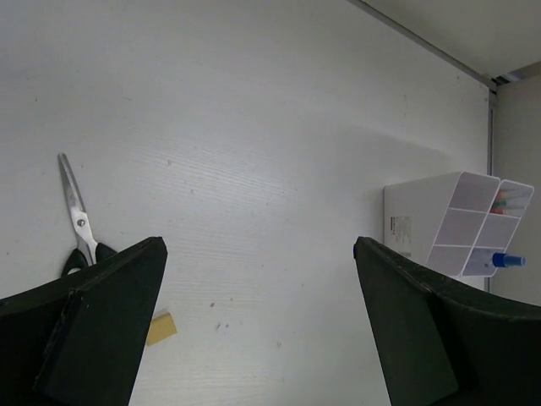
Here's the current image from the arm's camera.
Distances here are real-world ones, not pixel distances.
[INFO] point-to-point distance pixel 145,117–pixel 163,302: 20.7 cm
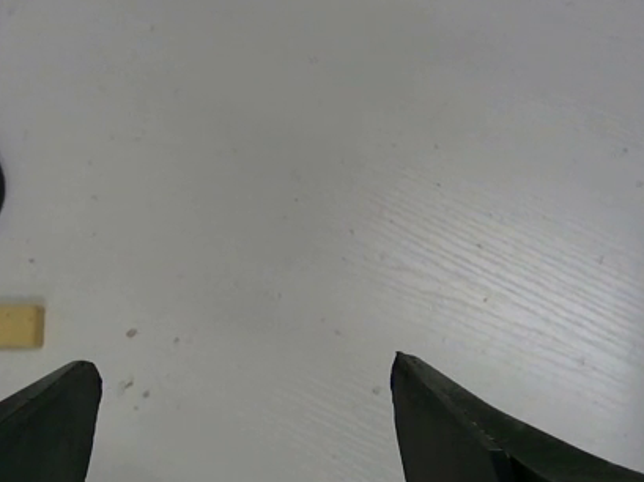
[INFO] point-to-point distance pixel 156,208–pixel 603,35: 25.4 cm
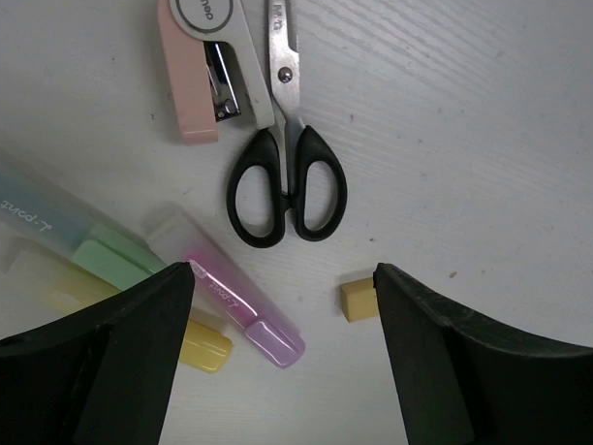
[INFO] point-to-point distance pixel 502,172–pixel 136,140: 20.9 cm
